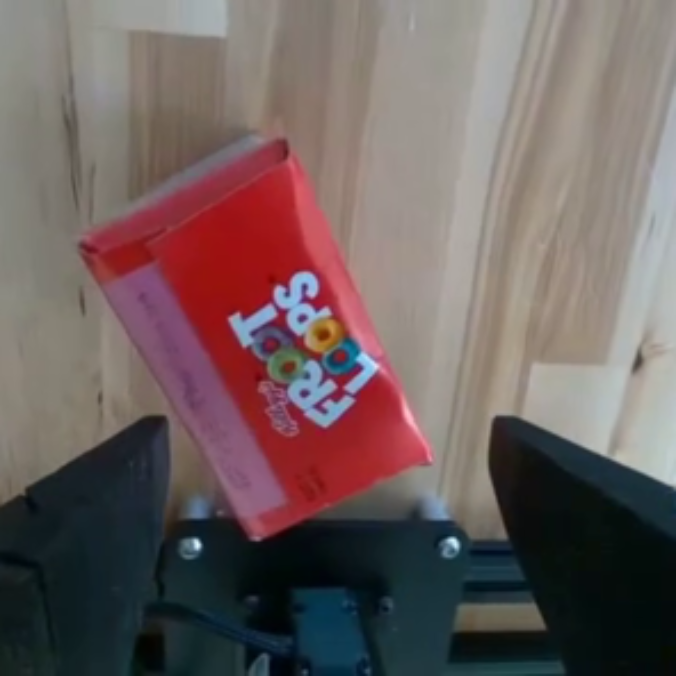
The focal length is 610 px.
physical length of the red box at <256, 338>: 7.0 cm
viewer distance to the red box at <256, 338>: 11.1 cm
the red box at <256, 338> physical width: 4.0 cm
